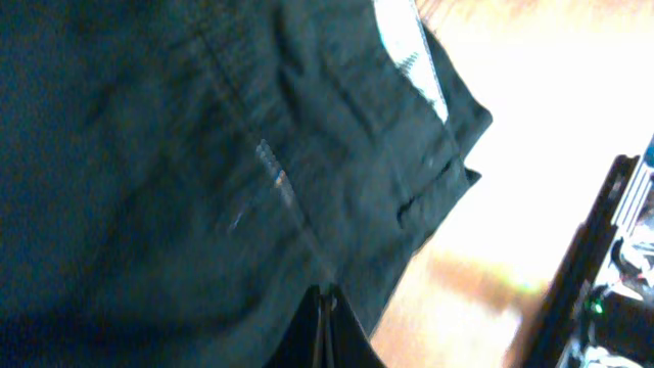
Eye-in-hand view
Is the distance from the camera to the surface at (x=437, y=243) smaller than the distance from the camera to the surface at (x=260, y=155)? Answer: no
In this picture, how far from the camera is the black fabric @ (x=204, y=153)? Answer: 0.153 meters
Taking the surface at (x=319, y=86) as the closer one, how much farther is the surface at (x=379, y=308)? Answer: 0.042 meters
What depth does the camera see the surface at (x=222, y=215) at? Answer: 0.160 meters
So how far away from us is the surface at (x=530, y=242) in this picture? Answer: 0.322 meters
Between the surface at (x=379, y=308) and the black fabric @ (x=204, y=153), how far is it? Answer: 0.149 meters
